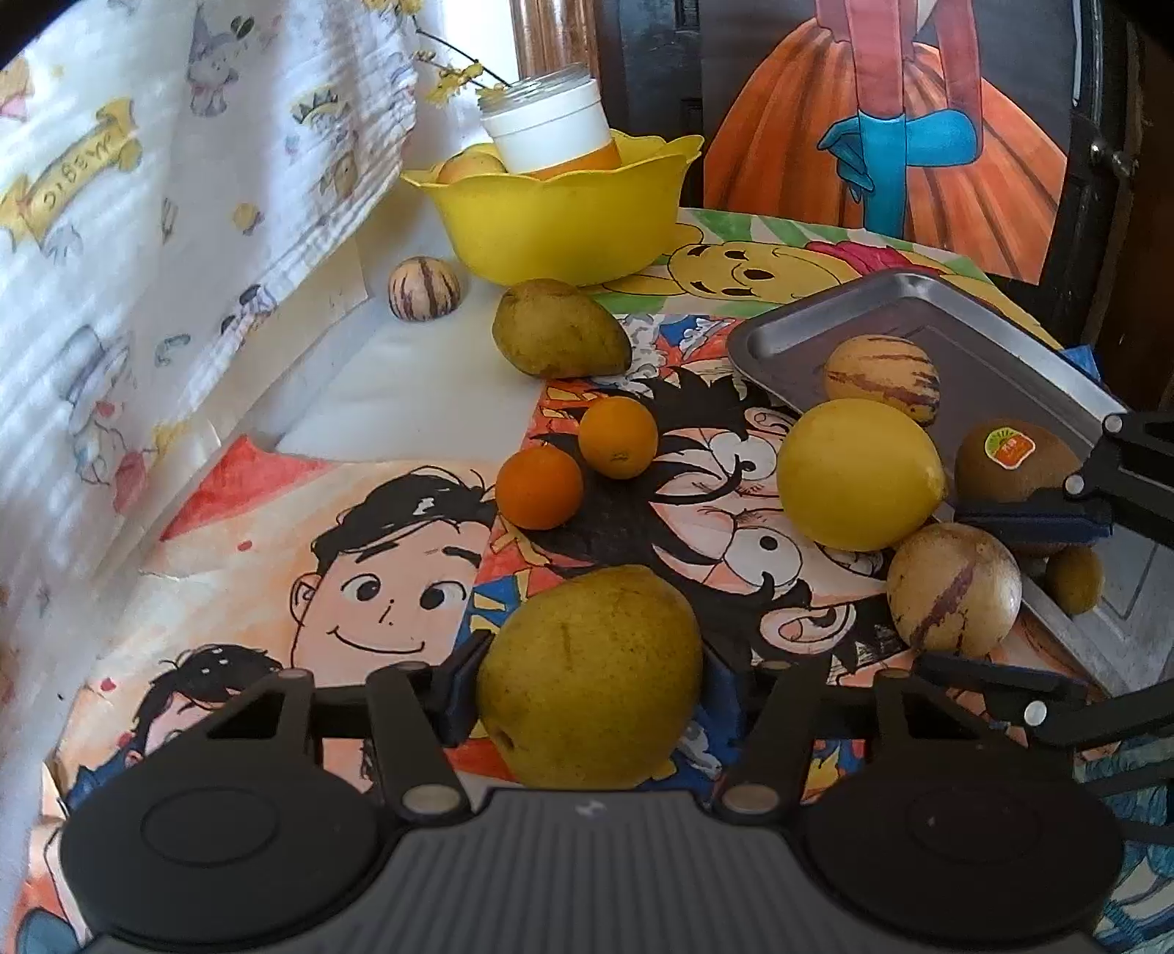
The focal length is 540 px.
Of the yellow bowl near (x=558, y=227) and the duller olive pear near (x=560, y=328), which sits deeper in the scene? yellow bowl
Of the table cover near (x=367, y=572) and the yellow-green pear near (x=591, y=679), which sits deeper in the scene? table cover
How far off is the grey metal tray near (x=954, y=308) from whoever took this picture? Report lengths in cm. 29.3
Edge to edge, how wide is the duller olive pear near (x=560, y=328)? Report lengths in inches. 2.6
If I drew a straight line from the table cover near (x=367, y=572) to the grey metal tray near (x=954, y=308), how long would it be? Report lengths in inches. 15.2
